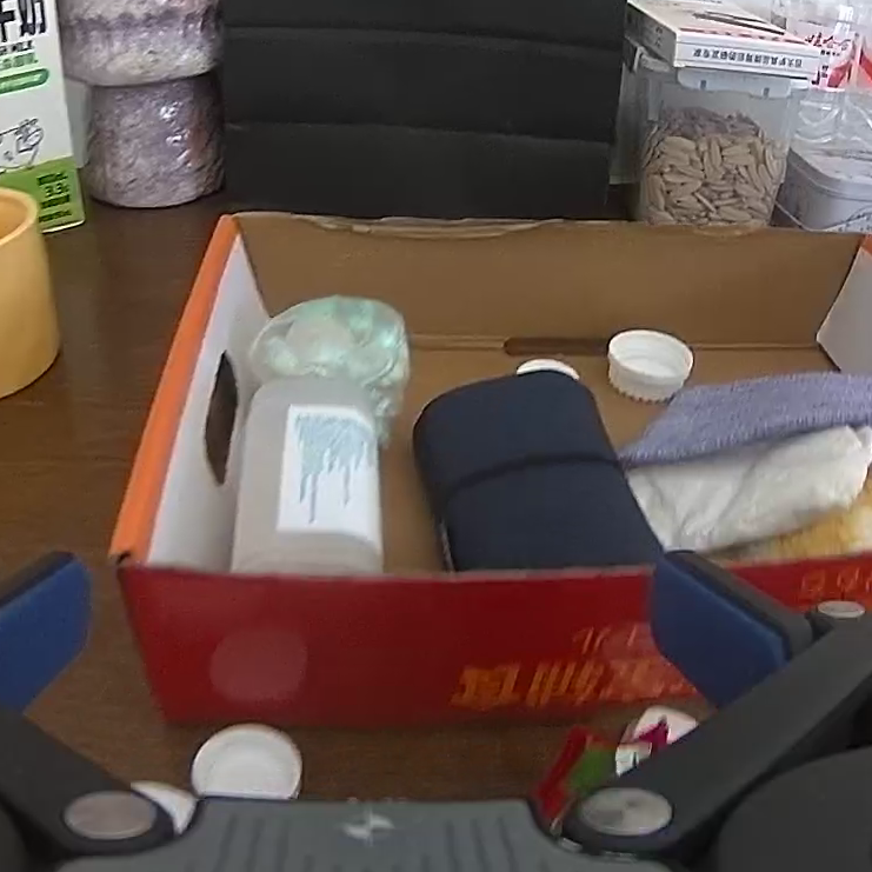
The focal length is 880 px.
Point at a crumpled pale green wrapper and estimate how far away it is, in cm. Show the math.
Position in the image: (334, 339)
Endpoints: (272, 318), (406, 382)
Apparent span = sqrt((406 - 272)**2 + (382 - 318)**2) = 148 px
True span ~ 5.8 cm
Distance from the camera = focal length * true span / apparent span = 880 * 5.8 / 148 = 34.5 cm
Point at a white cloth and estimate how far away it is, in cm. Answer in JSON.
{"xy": [752, 479], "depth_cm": 27.6}
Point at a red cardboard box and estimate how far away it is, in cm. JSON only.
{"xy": [436, 650], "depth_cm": 22.2}
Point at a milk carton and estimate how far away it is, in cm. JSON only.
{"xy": [4, 51], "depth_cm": 49.7}
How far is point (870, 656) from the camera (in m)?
0.079
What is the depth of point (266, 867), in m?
0.053
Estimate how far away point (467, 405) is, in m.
0.347
